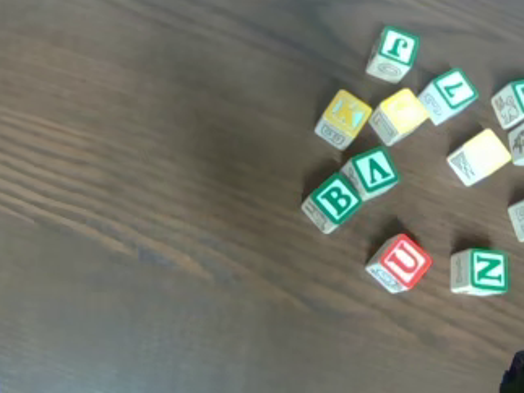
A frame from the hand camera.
> What does the block at <347, 112> measure across? In cm, please. Roughly is fine.
3 cm.
